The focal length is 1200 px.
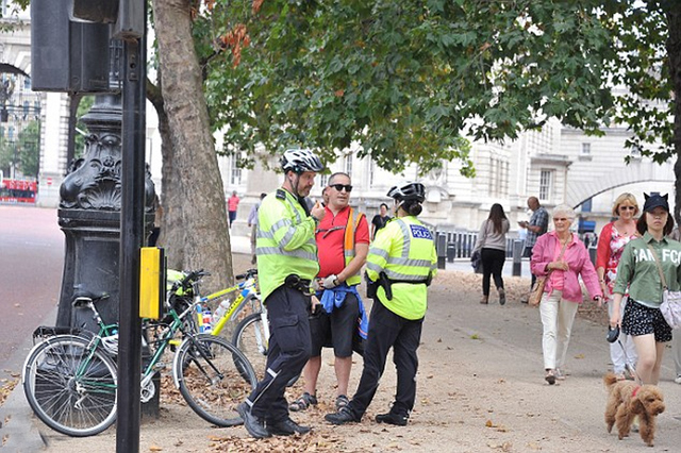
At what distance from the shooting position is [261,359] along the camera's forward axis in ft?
36.3

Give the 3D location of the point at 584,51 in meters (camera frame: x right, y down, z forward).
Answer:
(3.00, -2.15, 14.80)

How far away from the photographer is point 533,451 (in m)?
7.91

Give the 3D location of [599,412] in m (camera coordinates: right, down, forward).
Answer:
(2.11, 1.51, 9.81)

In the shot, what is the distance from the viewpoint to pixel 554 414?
9.62 metres

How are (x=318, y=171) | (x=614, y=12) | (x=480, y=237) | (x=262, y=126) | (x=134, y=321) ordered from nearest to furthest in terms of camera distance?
(x=134, y=321)
(x=318, y=171)
(x=614, y=12)
(x=480, y=237)
(x=262, y=126)

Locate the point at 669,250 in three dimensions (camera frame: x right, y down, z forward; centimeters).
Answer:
(249, 18, 911)

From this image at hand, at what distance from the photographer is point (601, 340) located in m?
15.7

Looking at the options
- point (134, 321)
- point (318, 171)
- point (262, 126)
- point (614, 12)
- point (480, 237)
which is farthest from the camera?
point (262, 126)

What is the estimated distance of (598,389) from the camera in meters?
11.1

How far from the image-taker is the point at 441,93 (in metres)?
15.3

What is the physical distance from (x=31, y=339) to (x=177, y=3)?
4.12 meters

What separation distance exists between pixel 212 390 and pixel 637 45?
15903 mm

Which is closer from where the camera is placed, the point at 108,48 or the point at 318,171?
the point at 108,48

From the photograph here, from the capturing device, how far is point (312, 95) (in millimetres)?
18344

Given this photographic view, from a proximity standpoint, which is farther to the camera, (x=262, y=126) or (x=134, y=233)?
(x=262, y=126)

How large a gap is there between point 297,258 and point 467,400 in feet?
10.3

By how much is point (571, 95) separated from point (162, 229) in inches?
535

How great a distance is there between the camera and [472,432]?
28.2 ft

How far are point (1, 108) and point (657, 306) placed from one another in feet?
205

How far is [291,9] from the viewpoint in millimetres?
17141

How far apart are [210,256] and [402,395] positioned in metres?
4.16
